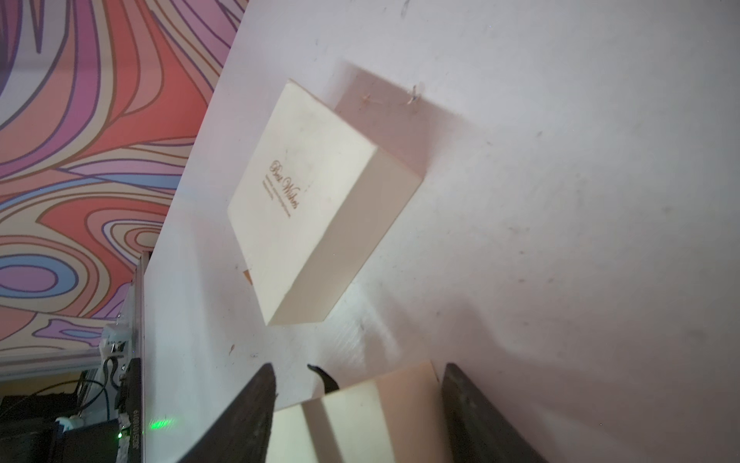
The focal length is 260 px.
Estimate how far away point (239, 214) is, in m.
0.168
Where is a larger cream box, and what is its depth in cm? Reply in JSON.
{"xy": [322, 193], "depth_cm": 11.6}
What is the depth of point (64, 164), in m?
0.392
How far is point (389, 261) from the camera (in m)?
0.128
